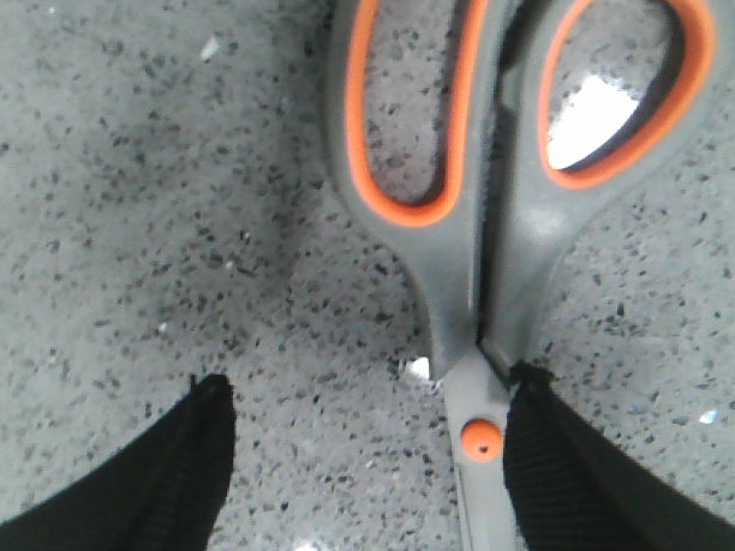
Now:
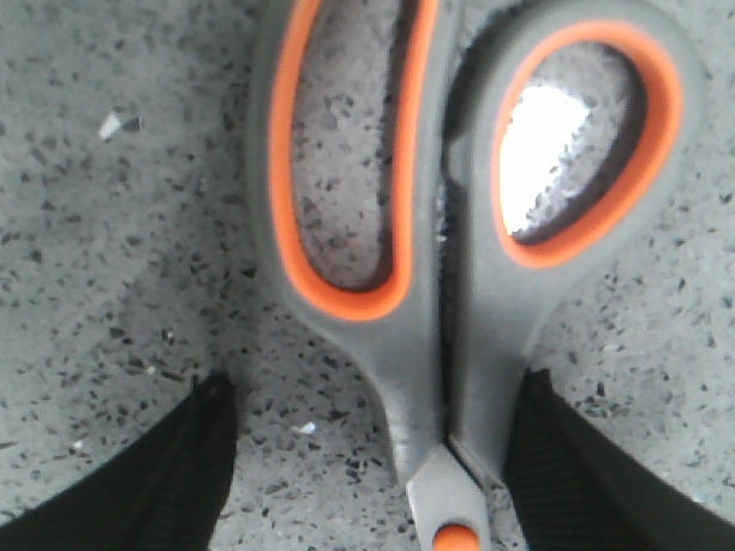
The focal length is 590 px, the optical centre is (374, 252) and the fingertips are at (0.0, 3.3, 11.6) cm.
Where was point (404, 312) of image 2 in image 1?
[450, 223]
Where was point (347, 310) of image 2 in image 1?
[400, 219]
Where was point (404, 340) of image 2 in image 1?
[448, 247]
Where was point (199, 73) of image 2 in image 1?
[288, 5]
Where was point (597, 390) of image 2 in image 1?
[617, 311]
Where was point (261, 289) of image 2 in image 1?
[326, 200]
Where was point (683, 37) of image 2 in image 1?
out of view
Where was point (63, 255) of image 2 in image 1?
[163, 159]
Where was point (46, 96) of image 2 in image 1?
[160, 20]
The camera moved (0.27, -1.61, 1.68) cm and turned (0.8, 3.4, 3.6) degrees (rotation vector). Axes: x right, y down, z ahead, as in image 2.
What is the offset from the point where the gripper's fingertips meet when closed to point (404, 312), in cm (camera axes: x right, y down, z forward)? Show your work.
Same point in image 1: (450, 223)
Lens distortion: small
With the camera's turn undone = (450, 223) rotated by (-0.8, -3.4, -3.6) degrees = (413, 228)
Shift in y = 228 - 312 = -84 px
Pixels from centre = 228 - 252 = -24 px
Depth = (focal length * move down - pixels from centre * move ahead) / shift = (590 * (-1.61) - (-24) * 1.68) / (-84) = (-949.9 - (-40.32)) / (-84) = -909.58 / (-84) = 10.8 cm
Right of the camera = (x - centre x) * depth / focal length = (404 - 374) * 10.8 / 590 = 0.5 cm
Down from the camera = (y - centre y) * depth / focal length = (312 - 252) * 10.8 / 590 = 1.1 cm
From the fingertips = (right, down, depth) - fingertips = (0.5, 1.1, 10.8) - (0.0, 3.3, 11.6) = (0.5, -2.2, -0.8) cm
Between the fingers? no
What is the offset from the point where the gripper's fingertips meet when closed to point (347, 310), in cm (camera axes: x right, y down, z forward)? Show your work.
Same point in image 1: (400, 219)
Lens distortion: small
With the camera's turn undone = (400, 219) rotated by (-0.8, -3.4, -3.6) degrees = (363, 227)
Shift in y = 227 - 310 = -83 px
Pixels from centre = 227 - 252 = -25 px
Depth = (focal length * move down - pixels from centre * move ahead) / shift = (590 * (-1.61) - (-25) * 1.68) / (-83) = (-949.9 - (-42)) / (-83) = -907.9 / (-83) = 10.9 cm
Right of the camera = (x - centre x) * depth / focal length = (347 - 374) * 10.9 / 590 = -0.5 cm
Down from the camera = (y - centre y) * depth / focal length = (310 - 252) * 10.9 / 590 = 1.1 cm
From the fingertips = (right, down, depth) - fingertips = (-0.5, 1.1, 10.9) - (0.0, 3.3, 11.6) = (-0.5, -2.2, -0.7) cm
Between the fingers? no
